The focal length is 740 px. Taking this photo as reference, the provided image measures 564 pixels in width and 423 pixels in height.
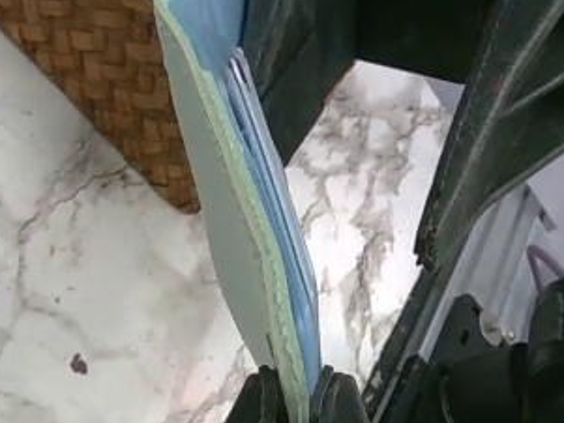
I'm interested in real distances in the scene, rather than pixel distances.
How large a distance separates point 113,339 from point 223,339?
0.066 meters

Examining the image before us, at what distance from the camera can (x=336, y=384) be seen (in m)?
0.131

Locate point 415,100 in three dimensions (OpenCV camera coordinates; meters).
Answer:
(0.116, -0.096, 0.646)

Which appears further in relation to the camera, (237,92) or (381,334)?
(381,334)

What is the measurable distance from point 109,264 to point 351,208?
0.680 ft

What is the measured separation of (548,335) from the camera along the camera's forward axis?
0.414 meters

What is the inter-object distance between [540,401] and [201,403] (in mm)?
197

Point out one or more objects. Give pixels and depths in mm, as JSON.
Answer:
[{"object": "card holder", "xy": [231, 199], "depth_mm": 119}]

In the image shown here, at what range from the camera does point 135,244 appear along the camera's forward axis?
0.371 m

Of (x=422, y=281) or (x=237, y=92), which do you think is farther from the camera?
(x=422, y=281)

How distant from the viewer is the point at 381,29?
22.4 centimetres

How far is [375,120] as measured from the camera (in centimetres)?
58.5

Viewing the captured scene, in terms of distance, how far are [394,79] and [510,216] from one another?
6.79 inches

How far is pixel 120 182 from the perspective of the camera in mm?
381

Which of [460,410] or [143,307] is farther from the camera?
[460,410]

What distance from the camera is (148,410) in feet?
1.098

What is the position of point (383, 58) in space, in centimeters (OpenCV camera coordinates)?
(3.1, -4.6, 22.9)

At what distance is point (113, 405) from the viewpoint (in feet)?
1.064
